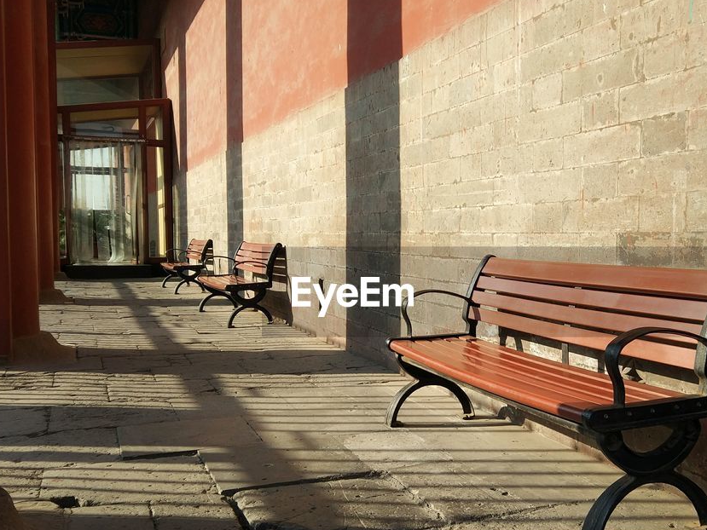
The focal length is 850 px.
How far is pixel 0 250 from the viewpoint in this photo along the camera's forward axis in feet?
20.2

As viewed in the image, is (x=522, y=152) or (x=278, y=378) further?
(x=278, y=378)

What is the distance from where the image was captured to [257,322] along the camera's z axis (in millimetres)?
9224

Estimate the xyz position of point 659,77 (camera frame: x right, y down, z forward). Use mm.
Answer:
(1200, -738, 3256)

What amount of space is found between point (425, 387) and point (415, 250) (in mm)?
957

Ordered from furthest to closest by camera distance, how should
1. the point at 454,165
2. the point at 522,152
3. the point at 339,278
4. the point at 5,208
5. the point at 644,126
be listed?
the point at 339,278 → the point at 5,208 → the point at 454,165 → the point at 522,152 → the point at 644,126

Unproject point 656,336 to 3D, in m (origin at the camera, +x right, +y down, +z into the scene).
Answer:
(1.13, 0.27, 3.07)

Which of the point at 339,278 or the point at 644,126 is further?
the point at 339,278

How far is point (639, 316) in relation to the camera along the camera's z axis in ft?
10.2

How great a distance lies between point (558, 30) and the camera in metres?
3.96

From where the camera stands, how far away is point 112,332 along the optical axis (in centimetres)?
823

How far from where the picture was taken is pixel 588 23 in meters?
3.72

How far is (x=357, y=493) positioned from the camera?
3.22 m

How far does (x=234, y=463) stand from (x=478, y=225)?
6.62 ft

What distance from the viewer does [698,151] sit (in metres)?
3.04

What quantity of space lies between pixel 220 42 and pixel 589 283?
413 inches

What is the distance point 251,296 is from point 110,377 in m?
4.69

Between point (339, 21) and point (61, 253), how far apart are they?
36.8 feet

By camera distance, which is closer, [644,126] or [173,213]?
[644,126]

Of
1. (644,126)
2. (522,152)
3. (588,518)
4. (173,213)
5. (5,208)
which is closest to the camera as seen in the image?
(588,518)

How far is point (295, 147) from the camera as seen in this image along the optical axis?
28.2ft

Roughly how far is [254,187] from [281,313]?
1.94 meters

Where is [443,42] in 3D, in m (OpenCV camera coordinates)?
(0.56, -1.38, 5.25)
